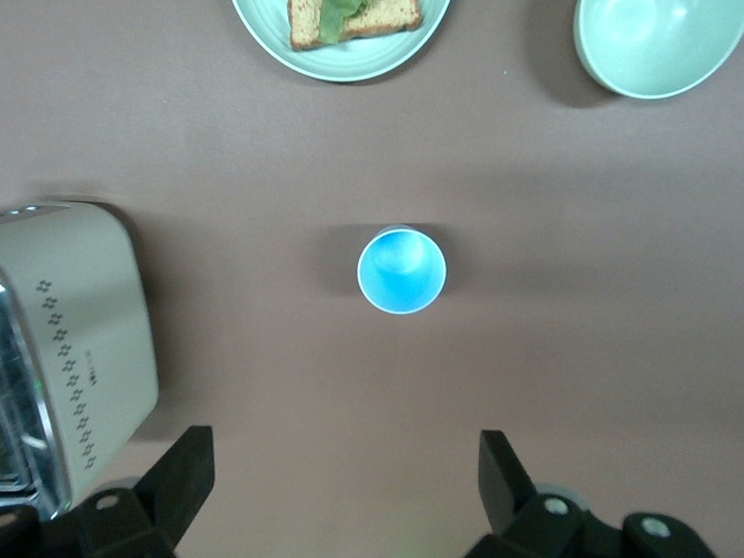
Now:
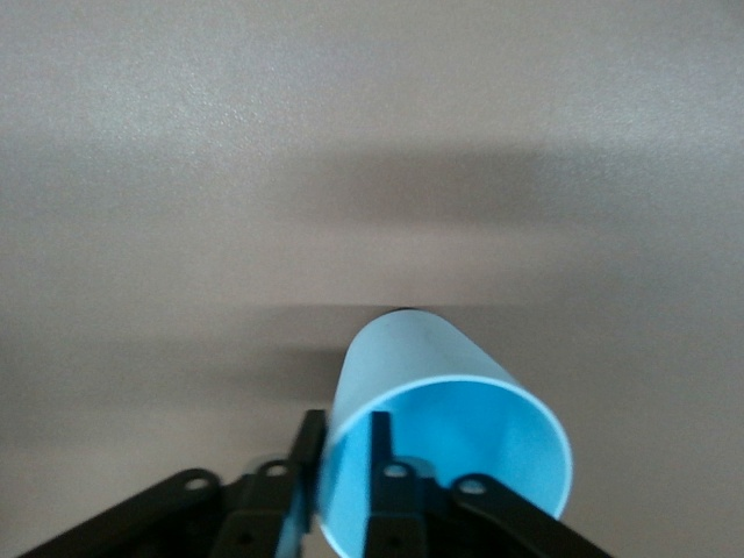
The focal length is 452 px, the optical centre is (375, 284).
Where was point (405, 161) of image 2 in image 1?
[393, 160]
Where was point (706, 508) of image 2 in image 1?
[549, 325]
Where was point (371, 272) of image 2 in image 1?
[381, 208]
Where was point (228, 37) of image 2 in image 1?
[321, 113]
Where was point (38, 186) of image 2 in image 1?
[243, 175]
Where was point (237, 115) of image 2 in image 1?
[324, 143]
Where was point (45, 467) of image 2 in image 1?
[234, 305]
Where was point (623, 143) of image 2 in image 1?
[486, 149]
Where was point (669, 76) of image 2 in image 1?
[502, 121]
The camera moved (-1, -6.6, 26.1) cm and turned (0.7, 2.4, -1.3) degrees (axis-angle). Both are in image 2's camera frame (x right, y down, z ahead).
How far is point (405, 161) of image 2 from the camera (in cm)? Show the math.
In image 1: (393, 160)
Lens distortion: small
Without the rotation = (393, 160) rotated by (-0.7, -2.4, 1.3) degrees = (377, 166)
Parallax in x = 377 - 405 = -28 px
Pixels from centre = 377 - 375 = 2 px
Depth = (focal length · move right - pixels from centre · move ahead) / parallax = (452 · (-1) - 2 · 26.1) / (-28) = (-452 - 52.2) / (-28) = -504.2 / (-28) = 18.0 cm
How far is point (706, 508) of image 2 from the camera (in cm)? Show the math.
In image 1: (549, 325)
Lens distortion: small
Without the rotation = (549, 325) rotated by (-0.7, -2.4, 1.3) degrees = (527, 334)
Parallax in x = 527 - 706 = -179 px
Pixels from centre = 527 - 375 = 152 px
Depth = (focal length · move right - pixels from centre · move ahead) / parallax = (452 · (-1) - 152 · 26.1) / (-179) = (-452 - 3967.2) / (-179) = -4419.2 / (-179) = 24.7 cm
